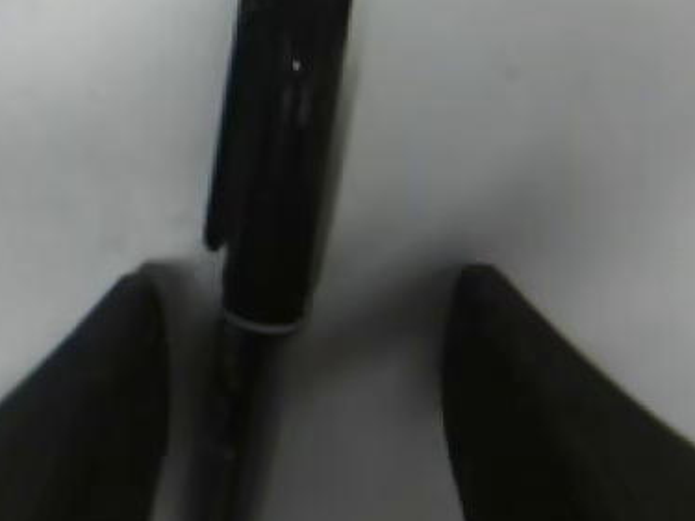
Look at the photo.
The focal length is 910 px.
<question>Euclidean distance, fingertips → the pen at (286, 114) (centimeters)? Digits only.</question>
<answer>3.7</answer>
